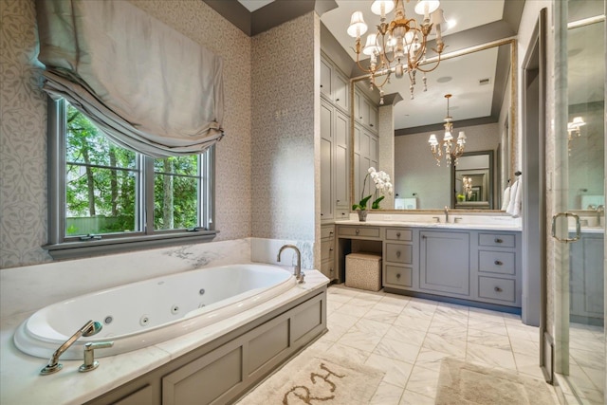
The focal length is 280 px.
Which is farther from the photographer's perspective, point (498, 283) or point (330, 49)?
point (330, 49)

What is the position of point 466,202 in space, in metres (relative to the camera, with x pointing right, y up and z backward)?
(1.86, 0.00, -3.20)

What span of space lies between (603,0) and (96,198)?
2798mm

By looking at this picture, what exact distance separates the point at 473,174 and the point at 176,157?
10.2 feet

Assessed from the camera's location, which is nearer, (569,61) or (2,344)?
(2,344)

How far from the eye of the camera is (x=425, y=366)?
179cm

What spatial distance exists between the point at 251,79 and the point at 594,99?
2.79 meters

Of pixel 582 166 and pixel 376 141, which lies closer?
pixel 582 166

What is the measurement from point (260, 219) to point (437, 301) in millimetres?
2091

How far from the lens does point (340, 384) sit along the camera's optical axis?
1601mm

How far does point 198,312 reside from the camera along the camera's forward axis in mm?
1402

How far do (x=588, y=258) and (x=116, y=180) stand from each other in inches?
109

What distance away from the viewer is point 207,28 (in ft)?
8.53

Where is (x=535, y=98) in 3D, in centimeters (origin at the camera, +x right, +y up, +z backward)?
(182, 82, -220)

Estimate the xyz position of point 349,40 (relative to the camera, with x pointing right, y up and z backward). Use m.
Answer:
(0.55, 1.95, -3.36)

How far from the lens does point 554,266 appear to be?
1542 millimetres

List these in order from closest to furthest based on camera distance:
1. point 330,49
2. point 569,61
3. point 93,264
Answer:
point 569,61
point 93,264
point 330,49

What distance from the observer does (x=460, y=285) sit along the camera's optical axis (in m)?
2.82

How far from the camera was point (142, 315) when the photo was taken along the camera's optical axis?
1.89 metres

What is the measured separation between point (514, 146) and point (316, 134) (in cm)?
203

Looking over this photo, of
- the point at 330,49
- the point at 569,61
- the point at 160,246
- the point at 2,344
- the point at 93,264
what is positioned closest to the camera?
the point at 2,344

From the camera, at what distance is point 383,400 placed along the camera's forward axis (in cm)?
149

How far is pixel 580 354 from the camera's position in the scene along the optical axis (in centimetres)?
133
